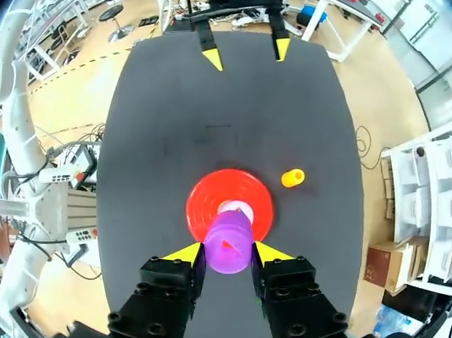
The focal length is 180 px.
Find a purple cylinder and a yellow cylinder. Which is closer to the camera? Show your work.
Purple cylinder: pixel (230, 240), depth ≈ 10.4 cm
Yellow cylinder: pixel (292, 177), depth ≈ 33.3 cm
Compare the depths: 10.4 < 33.3
Closer to the camera: purple cylinder
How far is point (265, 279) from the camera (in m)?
0.076
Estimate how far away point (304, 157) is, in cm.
37.9
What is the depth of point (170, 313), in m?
0.054
